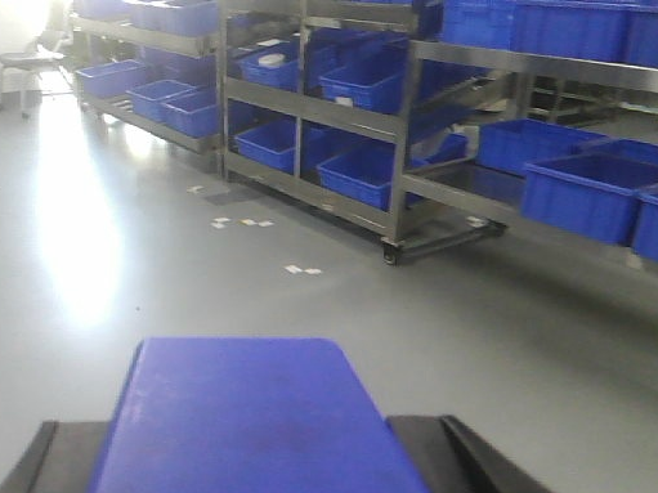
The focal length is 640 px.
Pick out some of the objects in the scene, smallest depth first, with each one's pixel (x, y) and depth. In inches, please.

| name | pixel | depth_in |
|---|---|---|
| blue plastic bin | [582, 30] | 71.4 |
| blue plastic bin | [488, 23] | 81.3 |
| blue plastic bin | [505, 146] | 94.9 |
| metal shelving rack | [394, 225] | 97.0 |
| blue plastic bin | [285, 76] | 118.0 |
| blue plastic bin | [272, 144] | 135.3 |
| blue plastic bin | [196, 115] | 136.7 |

